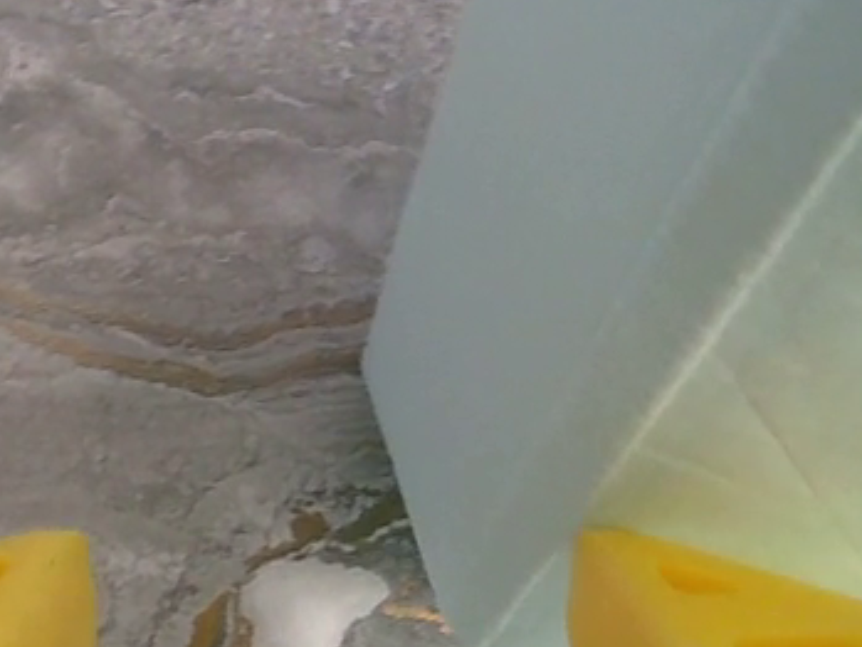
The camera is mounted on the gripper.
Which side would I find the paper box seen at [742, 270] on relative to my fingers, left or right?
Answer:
Right
